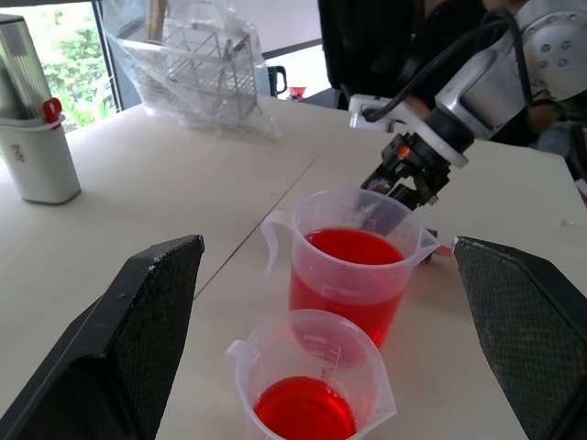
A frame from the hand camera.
depth of point (233,45):
20 inches
closer to camera (point (95,204) vs point (530,336)):
point (530,336)
nearer of point (324,399) and point (130,326):
point (130,326)
camera-to-point (174,351) distance:
3 inches
